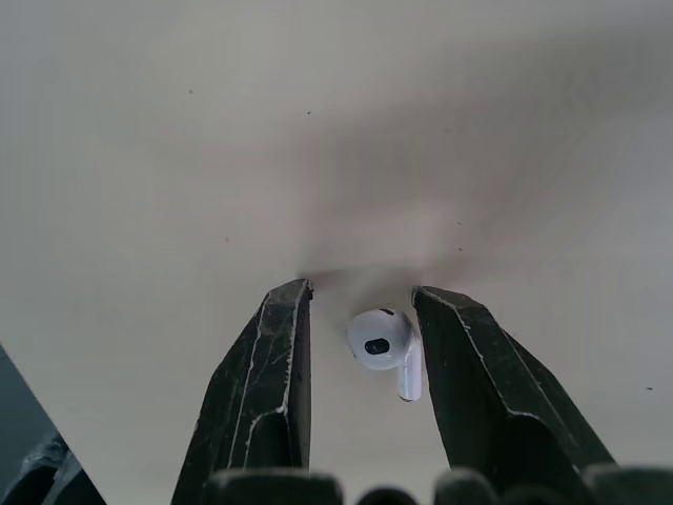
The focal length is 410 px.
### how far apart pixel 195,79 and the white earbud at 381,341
Roughly 7.4 centimeters.

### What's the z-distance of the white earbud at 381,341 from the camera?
Roughly 10.4 centimeters.

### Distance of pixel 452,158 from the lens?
Roughly 9.3 centimeters.

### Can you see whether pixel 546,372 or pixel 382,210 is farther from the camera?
Pixel 382,210.

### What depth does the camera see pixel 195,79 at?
Roughly 8.6 centimeters.

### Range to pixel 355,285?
Roughly 10.3 centimeters.

